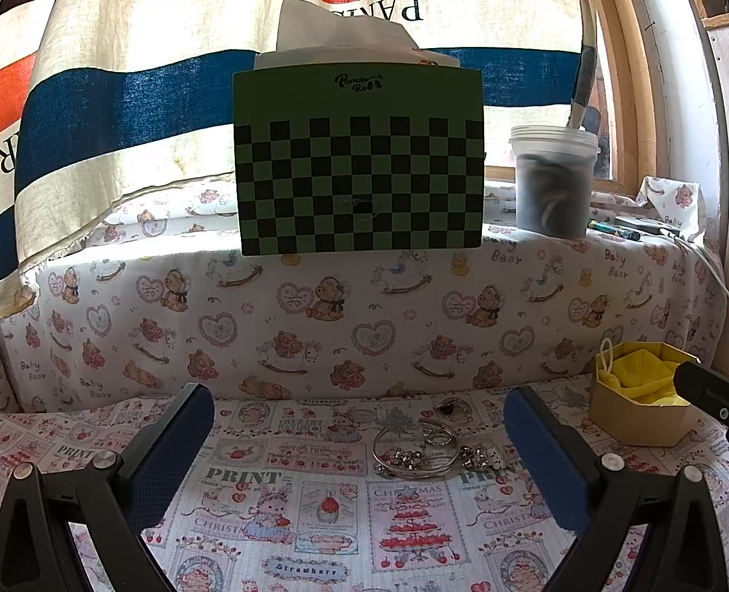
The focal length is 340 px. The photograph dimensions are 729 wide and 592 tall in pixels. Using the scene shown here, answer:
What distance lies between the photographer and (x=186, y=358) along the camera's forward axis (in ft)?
0.91

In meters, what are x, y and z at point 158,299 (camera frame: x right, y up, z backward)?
(-0.179, -0.004, -0.261)

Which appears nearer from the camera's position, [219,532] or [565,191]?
[219,532]

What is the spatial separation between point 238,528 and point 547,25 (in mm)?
471

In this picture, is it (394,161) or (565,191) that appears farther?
(565,191)

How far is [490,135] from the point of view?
1.029ft

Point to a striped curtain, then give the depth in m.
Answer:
(135,54), 0.174 m

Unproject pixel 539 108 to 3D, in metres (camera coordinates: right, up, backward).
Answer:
(0.181, 0.191, -0.281)

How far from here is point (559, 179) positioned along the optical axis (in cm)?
26.5

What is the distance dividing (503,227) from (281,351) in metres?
0.23

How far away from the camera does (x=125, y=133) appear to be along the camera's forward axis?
0.20m

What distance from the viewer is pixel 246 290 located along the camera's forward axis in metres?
0.26

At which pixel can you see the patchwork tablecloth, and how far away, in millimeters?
(336,524), 171 millimeters

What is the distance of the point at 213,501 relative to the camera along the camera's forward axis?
6.96 inches

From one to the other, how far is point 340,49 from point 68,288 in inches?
13.03

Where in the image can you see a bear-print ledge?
(358, 306)

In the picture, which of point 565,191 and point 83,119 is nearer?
point 83,119

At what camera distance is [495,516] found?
170 millimetres

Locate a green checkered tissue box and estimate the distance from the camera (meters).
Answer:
(361, 166), 0.214 meters

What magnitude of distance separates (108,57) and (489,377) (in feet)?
1.38

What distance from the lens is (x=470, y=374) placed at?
30.2cm
